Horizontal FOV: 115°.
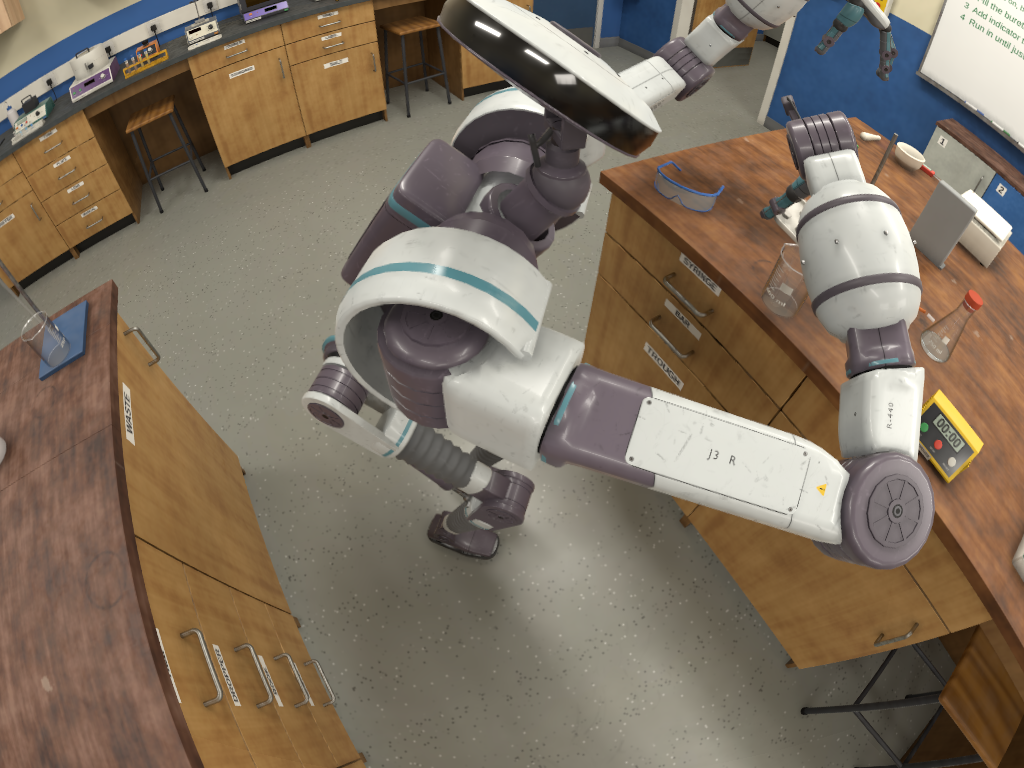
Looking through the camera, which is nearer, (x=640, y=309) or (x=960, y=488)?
(x=960, y=488)

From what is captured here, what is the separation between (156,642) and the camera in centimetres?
51.5

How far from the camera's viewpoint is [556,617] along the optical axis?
1366 mm

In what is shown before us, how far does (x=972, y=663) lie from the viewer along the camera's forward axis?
2.220ft

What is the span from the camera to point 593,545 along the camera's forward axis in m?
1.491

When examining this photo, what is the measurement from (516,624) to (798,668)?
2.980 feet

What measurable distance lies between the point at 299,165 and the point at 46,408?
8.072ft

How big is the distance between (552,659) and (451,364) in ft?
3.851

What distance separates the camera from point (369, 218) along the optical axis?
2.369m

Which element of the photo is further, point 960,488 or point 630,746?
point 630,746

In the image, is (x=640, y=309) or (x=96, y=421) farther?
(x=640, y=309)

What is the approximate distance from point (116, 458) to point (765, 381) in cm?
119.3

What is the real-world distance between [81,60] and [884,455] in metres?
3.495

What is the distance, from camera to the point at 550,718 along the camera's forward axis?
3.927 ft

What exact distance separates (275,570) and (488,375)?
4.427ft

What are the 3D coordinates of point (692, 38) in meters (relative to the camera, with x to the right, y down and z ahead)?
(0.368, -0.704, 0.824)

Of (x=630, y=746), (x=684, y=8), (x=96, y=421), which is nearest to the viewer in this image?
(x=96, y=421)

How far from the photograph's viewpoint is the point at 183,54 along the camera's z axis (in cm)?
189.2

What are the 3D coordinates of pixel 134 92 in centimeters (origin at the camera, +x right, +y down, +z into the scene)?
(-204.7, -158.1, 189.5)

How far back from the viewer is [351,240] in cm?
227.4

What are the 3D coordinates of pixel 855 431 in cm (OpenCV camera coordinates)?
(34.9, 4.8, 43.4)

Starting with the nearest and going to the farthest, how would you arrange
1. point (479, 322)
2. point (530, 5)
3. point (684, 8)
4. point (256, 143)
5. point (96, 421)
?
point (479, 322) < point (96, 421) < point (256, 143) < point (530, 5) < point (684, 8)

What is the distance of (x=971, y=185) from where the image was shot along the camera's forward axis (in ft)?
5.685
